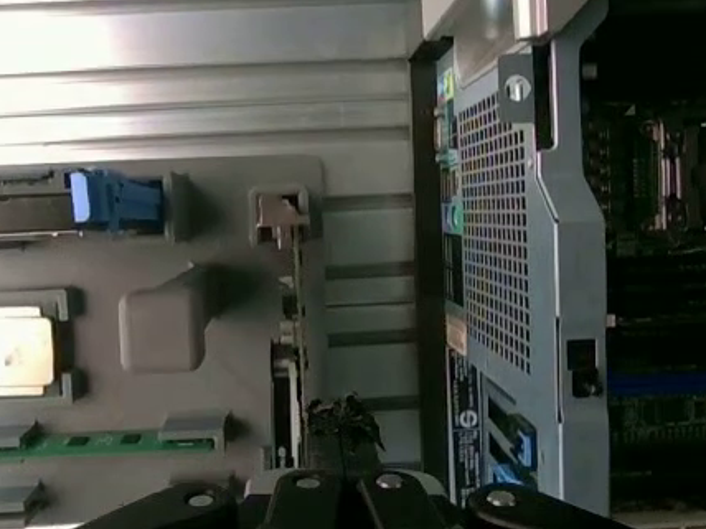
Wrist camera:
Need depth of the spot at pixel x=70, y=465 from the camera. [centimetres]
~36.8 centimetres

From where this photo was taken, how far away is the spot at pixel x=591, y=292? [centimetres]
~21.9 centimetres

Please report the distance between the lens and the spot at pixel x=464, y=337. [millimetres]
~335 millimetres

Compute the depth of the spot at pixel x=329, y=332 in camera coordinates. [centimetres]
~38.3 centimetres

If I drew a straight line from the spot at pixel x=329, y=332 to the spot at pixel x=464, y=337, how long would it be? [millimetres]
~85 millimetres

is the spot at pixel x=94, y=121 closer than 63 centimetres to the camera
Yes

